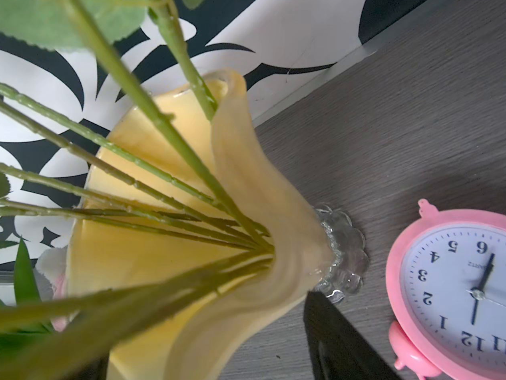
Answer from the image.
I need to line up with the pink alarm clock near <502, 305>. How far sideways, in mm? 183 right
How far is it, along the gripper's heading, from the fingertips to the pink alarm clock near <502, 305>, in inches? 2.1
